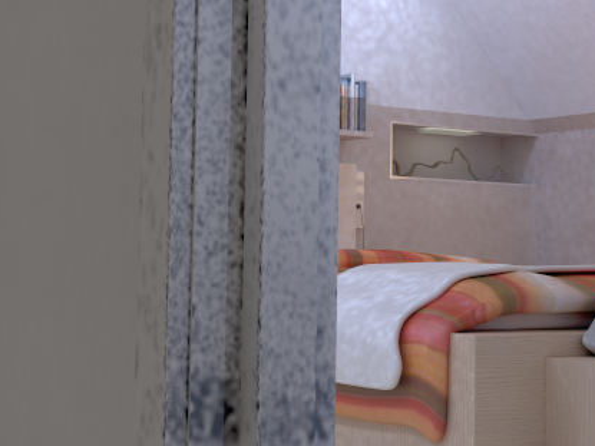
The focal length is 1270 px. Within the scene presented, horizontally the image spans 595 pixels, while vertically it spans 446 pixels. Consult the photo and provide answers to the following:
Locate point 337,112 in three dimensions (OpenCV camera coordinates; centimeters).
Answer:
(4, -12, 136)

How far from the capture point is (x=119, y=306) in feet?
5.80

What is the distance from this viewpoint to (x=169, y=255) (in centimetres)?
128

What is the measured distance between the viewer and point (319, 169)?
1.33 metres

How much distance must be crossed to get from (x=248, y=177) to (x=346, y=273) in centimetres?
216

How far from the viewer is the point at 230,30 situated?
132 centimetres

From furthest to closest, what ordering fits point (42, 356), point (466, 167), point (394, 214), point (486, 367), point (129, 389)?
point (466, 167)
point (394, 214)
point (486, 367)
point (42, 356)
point (129, 389)

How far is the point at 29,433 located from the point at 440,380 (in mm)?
1175

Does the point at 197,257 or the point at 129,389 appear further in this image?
the point at 129,389

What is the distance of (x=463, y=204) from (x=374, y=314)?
149 inches

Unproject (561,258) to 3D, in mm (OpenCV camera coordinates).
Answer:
(1425, 191, 6955)

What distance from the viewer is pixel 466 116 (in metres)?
6.85

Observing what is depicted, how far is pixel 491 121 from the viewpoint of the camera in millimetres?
6942

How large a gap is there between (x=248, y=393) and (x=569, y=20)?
533cm

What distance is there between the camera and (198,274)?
1.29 meters

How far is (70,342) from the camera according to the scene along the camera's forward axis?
6.25 ft

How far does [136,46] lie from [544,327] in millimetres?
1719

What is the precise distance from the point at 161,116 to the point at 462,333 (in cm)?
176

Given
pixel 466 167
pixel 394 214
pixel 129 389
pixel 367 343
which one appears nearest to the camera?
pixel 129 389

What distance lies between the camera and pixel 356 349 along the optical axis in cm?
312

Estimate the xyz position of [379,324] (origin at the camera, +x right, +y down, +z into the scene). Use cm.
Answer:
(20, 24, 308)

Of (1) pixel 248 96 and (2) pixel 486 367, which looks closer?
(1) pixel 248 96
